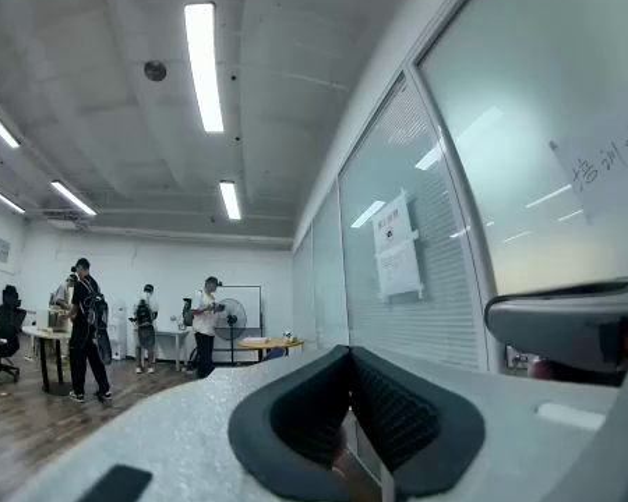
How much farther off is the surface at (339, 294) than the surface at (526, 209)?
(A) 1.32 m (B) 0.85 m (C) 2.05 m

A

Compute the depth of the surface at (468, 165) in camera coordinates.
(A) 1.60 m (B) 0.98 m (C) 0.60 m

C

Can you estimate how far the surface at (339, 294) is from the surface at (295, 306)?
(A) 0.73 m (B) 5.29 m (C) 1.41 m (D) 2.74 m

D

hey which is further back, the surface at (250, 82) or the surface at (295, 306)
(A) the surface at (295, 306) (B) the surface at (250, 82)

A

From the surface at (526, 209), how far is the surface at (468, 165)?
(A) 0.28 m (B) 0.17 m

A

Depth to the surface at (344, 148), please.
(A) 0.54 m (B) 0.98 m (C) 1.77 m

C

